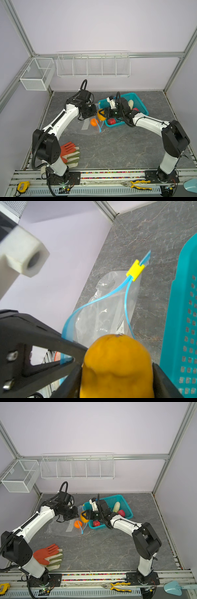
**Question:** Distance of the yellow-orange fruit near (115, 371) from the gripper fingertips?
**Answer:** about 24 mm

